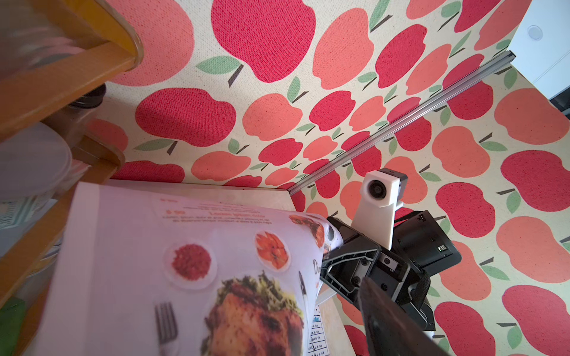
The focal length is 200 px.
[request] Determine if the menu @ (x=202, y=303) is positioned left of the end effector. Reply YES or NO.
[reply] YES
